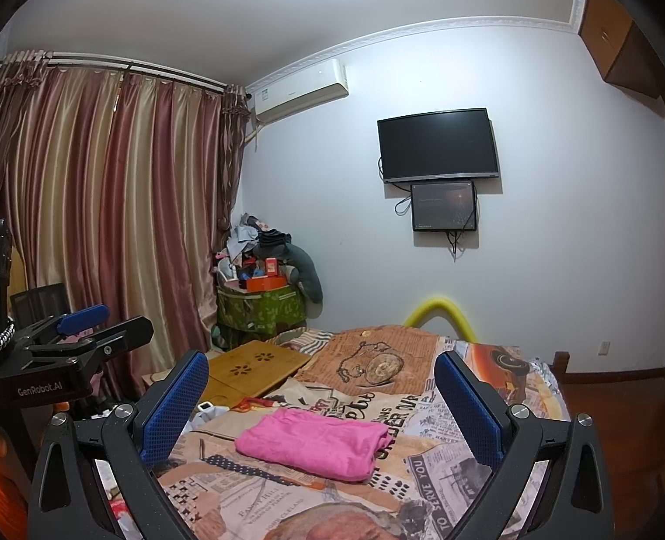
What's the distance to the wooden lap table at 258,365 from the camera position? 0.95 m
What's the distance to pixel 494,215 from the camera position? 1.36 m
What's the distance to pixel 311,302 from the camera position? 2.09 m
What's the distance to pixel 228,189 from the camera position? 2.14 m
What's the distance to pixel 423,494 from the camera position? 0.29 m
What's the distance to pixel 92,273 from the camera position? 1.19 m
